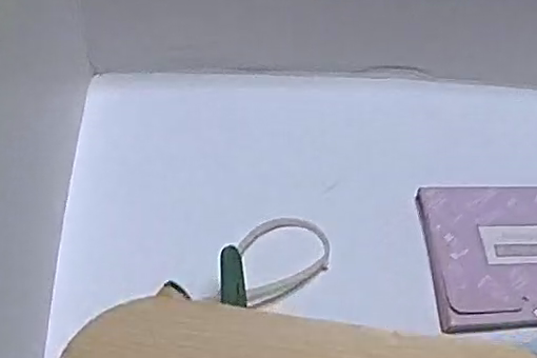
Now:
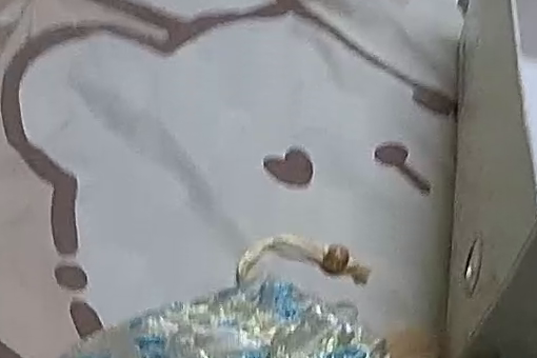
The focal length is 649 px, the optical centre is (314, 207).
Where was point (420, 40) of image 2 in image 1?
hidden
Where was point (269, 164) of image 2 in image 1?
out of view
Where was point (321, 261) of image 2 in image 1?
out of view
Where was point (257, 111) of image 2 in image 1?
out of view
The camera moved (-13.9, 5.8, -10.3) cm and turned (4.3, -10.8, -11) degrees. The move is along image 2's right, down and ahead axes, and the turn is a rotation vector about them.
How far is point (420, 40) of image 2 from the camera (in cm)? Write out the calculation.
Match in image 1: hidden, so can't triangulate
Depth ≈ 40.8 cm
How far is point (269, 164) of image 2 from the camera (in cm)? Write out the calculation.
Match in image 1: out of view, so can't triangulate
Depth ≈ 32.5 cm
